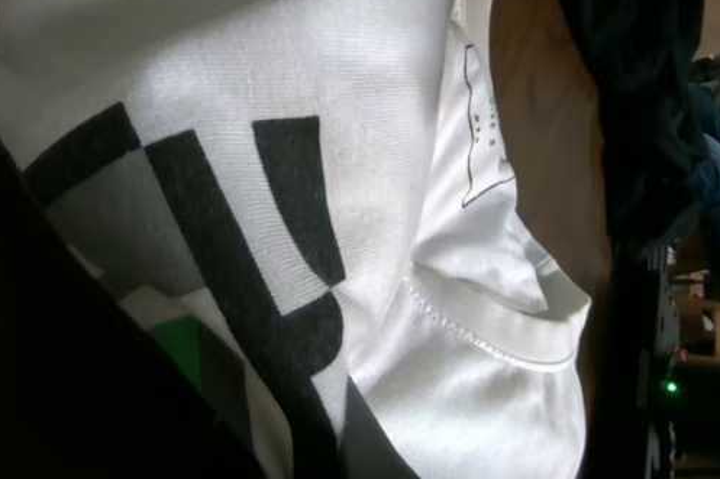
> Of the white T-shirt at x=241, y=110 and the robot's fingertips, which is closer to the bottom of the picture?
the robot's fingertips
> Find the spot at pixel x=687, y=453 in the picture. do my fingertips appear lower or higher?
higher
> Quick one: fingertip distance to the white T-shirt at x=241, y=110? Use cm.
5.5
